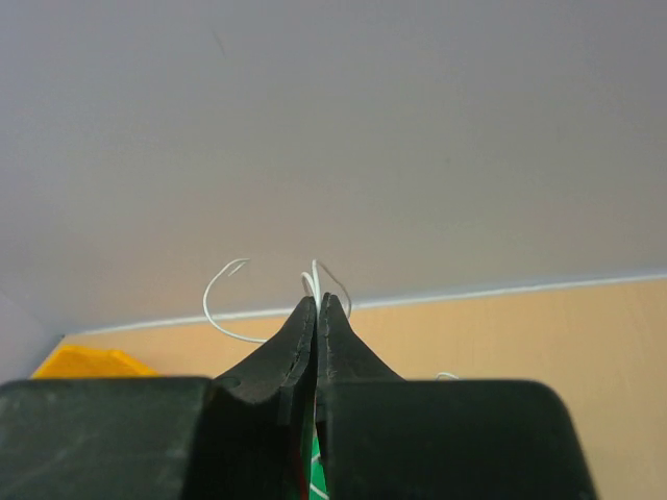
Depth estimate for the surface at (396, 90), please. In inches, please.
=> The depth is 13 in.
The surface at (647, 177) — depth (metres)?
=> Around 0.32 m.
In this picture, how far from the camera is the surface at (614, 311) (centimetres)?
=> Close to 38 cm.
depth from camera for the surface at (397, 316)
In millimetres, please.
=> I'd estimate 479 mm.
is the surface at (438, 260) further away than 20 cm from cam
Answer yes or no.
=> yes
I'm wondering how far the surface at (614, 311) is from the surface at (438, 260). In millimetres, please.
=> roughly 167 mm
